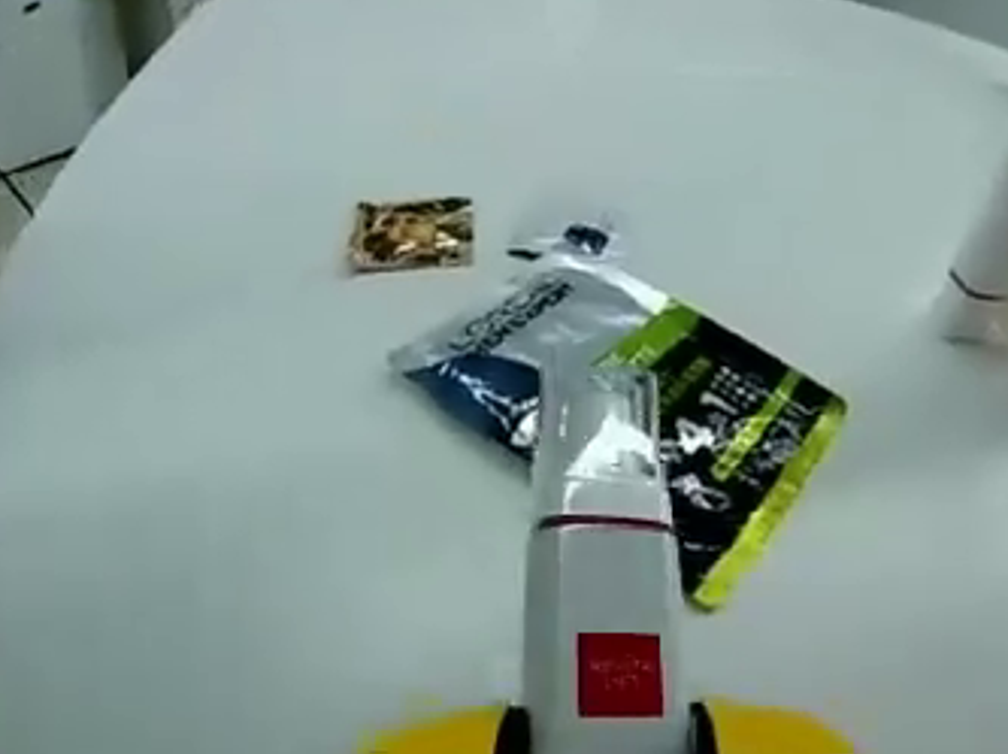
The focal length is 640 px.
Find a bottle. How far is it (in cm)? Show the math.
Position in the image: (603, 658)
Edges: (524, 665), (679, 663)
Size in the image = √((679 - 524)² + (665 - 663)²) = 155 px
Real size ≈ 2.6 cm
Distance = focal length × real size / size in the image = 640 × 2.6 / 155 = 10.7 cm
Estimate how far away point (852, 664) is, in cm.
19.6
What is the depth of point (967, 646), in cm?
20.2
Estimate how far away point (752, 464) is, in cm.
24.3
